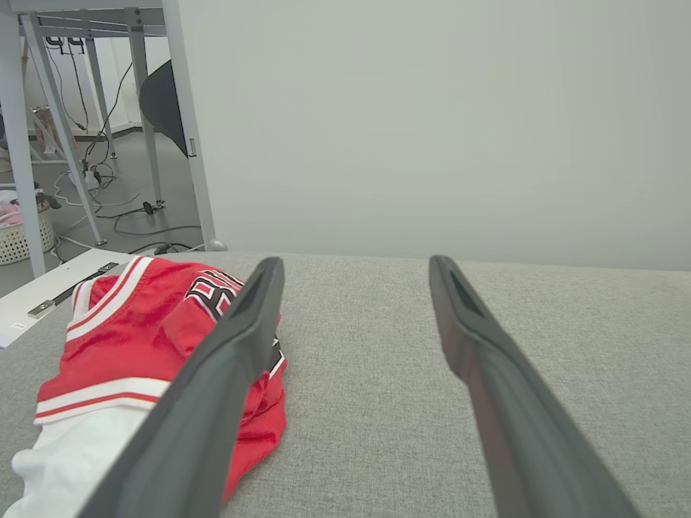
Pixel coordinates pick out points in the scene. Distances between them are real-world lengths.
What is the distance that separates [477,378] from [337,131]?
60.7 centimetres

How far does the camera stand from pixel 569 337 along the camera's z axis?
0.338 m

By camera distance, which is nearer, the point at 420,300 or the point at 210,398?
the point at 210,398

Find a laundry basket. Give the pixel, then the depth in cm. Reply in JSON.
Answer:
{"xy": [1, 229], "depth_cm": 109.9}

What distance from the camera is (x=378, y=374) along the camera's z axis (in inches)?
11.82

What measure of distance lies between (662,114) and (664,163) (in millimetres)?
82

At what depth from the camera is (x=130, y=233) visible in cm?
139.2

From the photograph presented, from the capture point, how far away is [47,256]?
120.4 centimetres

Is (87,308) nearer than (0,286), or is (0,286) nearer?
(87,308)

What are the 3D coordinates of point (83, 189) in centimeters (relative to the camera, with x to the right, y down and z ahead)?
(-88.9, -23.5, 121.1)

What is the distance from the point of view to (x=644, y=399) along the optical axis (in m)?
0.279

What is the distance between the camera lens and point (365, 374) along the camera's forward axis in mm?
302

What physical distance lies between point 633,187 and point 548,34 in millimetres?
297

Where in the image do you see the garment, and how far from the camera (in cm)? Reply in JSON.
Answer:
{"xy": [137, 347], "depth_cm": 28.4}

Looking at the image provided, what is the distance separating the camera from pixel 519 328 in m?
0.351

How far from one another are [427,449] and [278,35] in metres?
0.598

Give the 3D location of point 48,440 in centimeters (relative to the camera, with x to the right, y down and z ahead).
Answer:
(-20.1, 12.4, 24.4)

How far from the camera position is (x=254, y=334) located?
79 millimetres

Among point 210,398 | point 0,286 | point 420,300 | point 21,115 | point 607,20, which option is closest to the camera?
point 210,398
